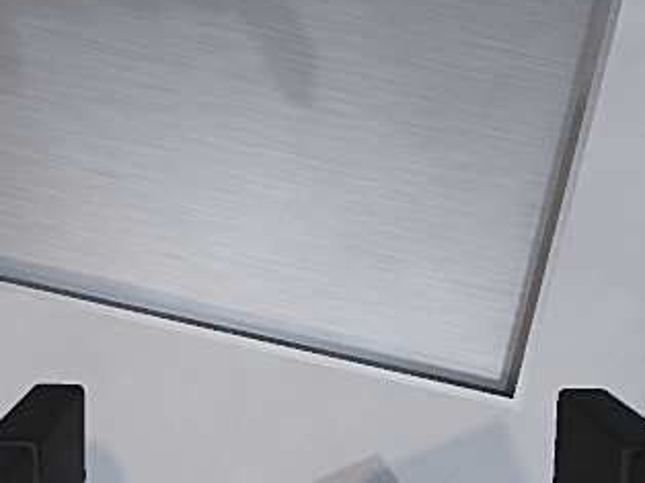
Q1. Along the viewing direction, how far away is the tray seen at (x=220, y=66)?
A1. 0.243 m.

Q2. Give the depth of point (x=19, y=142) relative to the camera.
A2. 0.242 m.

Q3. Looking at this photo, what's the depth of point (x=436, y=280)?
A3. 0.256 m.

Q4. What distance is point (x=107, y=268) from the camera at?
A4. 0.249 m.

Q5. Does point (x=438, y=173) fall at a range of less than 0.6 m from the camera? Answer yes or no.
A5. Yes.

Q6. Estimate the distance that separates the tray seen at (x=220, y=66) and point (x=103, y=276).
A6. 0.098 m.

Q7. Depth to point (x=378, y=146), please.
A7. 0.249 m.

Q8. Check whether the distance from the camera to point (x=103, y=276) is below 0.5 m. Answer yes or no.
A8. Yes.

